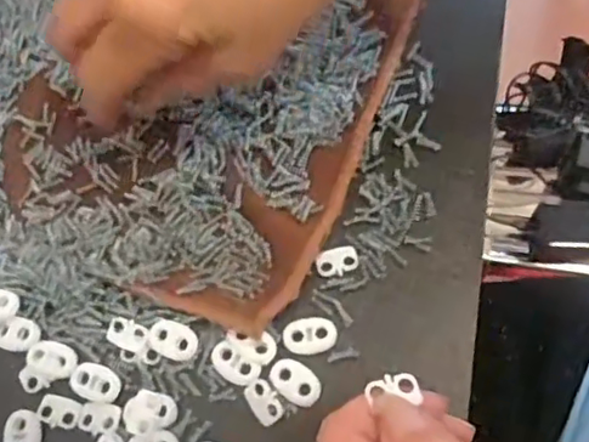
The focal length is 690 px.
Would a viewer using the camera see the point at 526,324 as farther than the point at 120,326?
Yes

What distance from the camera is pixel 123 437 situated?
27.7 centimetres

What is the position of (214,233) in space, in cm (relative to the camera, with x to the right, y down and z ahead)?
(-3.6, 0.6, 31.1)

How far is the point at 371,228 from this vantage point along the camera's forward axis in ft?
1.022

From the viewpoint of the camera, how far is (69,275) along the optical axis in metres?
0.302

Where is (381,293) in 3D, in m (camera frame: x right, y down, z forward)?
(0.038, 0.032, 0.300)

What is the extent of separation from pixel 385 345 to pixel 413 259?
41 millimetres

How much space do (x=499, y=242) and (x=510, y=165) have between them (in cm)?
9.3

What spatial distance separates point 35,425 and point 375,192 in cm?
18.1

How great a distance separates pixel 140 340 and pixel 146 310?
0.55 inches

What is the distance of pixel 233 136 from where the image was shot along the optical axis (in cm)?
32.8

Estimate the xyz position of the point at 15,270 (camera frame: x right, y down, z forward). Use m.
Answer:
(-0.126, 0.022, 0.306)

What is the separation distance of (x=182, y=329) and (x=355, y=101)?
5.31 inches

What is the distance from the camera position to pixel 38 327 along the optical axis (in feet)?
0.989

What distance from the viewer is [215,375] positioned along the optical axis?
0.950 ft

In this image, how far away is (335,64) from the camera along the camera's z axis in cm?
33.8

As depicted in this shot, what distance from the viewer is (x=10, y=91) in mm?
350

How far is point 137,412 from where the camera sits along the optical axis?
0.280 metres

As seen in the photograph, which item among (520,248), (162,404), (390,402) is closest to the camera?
(390,402)

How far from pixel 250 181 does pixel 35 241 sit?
102mm

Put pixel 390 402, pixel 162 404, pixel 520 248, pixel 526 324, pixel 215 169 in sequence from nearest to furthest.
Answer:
pixel 390 402 < pixel 162 404 < pixel 215 169 < pixel 526 324 < pixel 520 248

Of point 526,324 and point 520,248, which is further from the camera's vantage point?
point 520,248

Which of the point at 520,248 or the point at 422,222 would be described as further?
the point at 520,248
